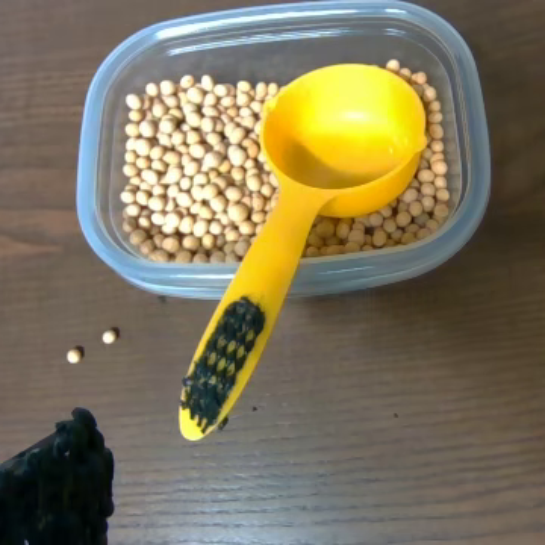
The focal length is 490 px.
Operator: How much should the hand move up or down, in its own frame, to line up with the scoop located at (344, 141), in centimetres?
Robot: 3 cm up
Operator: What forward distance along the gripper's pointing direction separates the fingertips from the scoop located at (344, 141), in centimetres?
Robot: 15 cm
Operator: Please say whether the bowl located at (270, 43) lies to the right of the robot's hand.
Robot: no
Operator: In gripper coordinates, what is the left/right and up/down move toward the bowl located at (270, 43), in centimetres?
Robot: 3 cm left / 7 cm up
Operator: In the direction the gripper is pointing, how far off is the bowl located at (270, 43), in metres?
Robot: 0.16 m
